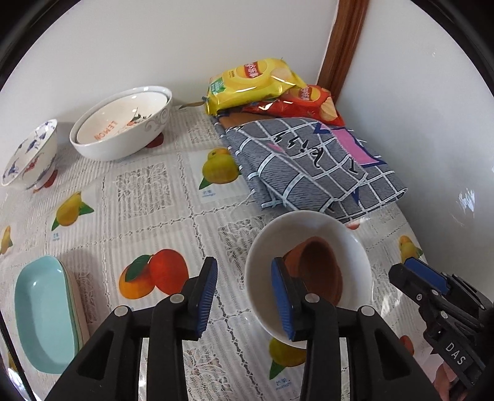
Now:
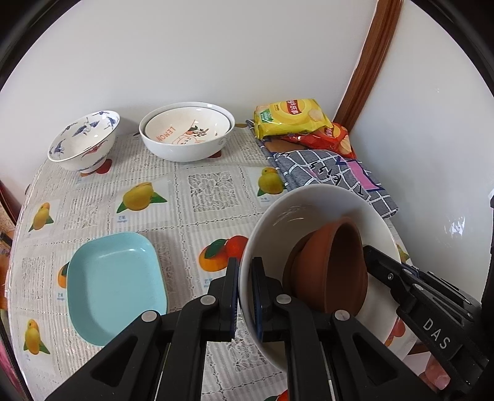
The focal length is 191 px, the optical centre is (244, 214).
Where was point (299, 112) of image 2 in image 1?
[259, 74]
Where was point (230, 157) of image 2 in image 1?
[172, 143]
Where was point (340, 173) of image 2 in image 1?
[322, 145]
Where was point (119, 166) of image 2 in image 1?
[62, 175]
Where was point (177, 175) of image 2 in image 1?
[106, 177]
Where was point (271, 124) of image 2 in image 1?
[223, 94]
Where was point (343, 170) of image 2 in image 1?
[326, 140]
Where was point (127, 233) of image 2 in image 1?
[46, 257]
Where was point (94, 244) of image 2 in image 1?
[29, 268]
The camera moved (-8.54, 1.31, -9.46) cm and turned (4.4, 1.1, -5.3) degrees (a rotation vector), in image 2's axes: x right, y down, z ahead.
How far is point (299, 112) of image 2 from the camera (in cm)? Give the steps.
Same point in image 1: (259, 74)
Lens distortion: too large to triangulate
Depth ≈ 38.7 cm
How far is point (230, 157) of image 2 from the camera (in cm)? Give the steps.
Same point in image 1: (172, 143)
Lens distortion: too large to triangulate
Depth ≈ 38.9 cm
